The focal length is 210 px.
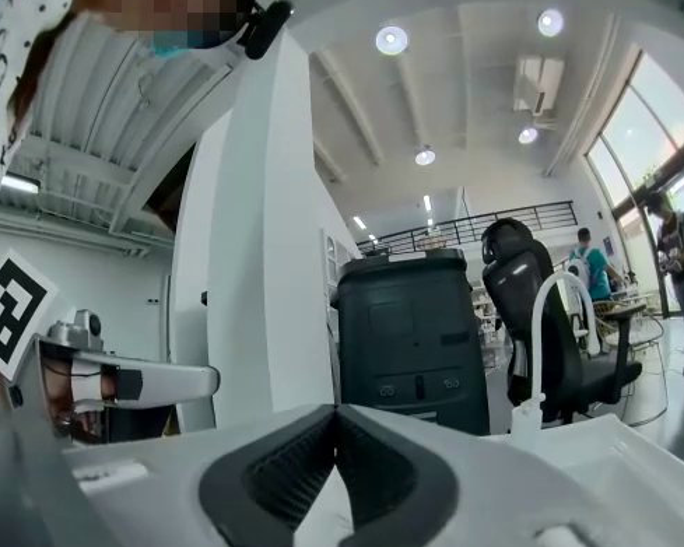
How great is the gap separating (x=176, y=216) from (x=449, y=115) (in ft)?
19.920

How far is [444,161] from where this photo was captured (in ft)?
17.696

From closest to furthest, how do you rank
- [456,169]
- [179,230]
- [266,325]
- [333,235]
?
[266,325] → [179,230] → [333,235] → [456,169]

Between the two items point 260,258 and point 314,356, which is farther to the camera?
point 314,356

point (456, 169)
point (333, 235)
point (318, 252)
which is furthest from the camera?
point (456, 169)

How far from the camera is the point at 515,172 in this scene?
15.702 feet

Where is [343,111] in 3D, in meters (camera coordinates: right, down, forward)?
(0.051, -3.926, 4.526)

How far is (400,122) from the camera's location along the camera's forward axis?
15.841 ft

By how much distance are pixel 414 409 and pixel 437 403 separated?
3.14 inches

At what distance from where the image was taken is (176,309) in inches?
37.41

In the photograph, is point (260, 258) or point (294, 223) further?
point (294, 223)

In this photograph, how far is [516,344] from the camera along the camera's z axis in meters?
0.728

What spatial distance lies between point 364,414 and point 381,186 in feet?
21.590

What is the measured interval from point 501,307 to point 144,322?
14.059 feet

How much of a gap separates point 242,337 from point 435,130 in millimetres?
6520

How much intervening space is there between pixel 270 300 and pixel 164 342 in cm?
378.3

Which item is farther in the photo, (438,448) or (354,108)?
(354,108)

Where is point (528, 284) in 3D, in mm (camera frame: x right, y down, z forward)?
(700, 24, 651)

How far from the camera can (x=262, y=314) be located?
0.373 m

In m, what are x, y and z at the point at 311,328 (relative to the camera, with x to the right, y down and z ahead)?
(-0.075, 0.133, 0.499)

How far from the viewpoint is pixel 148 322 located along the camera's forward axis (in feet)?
8.567

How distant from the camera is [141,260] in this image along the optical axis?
2714mm

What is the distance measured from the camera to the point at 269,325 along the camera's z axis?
372 mm
